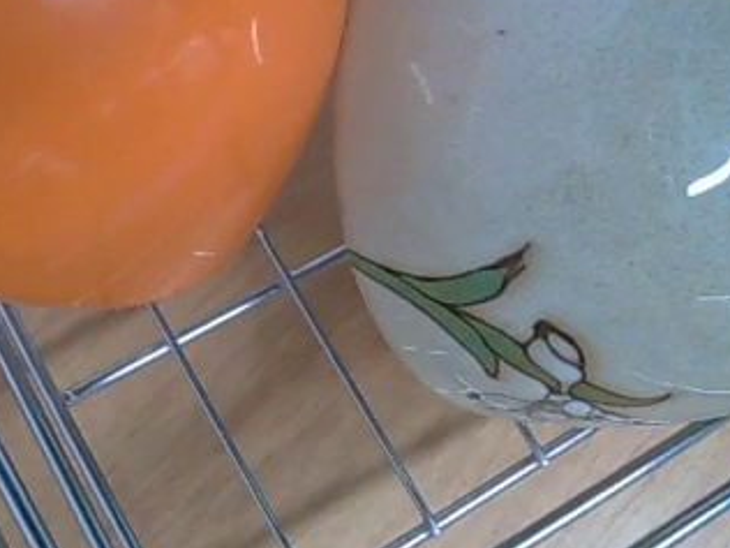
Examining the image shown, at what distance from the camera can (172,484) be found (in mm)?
209

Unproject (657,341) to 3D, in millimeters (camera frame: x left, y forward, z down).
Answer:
(-41, 136, 10)

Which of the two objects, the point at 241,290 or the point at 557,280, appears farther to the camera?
the point at 241,290

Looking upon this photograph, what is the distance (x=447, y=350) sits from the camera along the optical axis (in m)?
0.153

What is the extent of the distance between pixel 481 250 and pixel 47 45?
68 millimetres

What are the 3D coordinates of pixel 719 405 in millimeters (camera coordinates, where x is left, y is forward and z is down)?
(-55, 150, 21)

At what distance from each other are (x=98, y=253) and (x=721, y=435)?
191 millimetres

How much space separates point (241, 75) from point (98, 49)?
2.0 centimetres

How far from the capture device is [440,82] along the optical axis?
0.441 ft

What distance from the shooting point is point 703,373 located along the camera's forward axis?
0.462 ft

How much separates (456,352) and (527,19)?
0.053m

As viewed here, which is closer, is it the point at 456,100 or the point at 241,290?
the point at 456,100

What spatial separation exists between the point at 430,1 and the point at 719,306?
59 mm

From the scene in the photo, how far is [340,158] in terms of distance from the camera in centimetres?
14.7

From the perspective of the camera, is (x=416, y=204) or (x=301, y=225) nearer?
(x=416, y=204)

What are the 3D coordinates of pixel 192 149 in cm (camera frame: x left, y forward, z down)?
(2.2, 11.3, -1.6)

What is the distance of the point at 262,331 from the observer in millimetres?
224

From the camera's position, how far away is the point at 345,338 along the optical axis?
0.752ft

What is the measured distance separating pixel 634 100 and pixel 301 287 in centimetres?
12.0

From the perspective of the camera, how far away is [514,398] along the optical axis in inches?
6.19

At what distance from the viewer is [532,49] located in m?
0.129
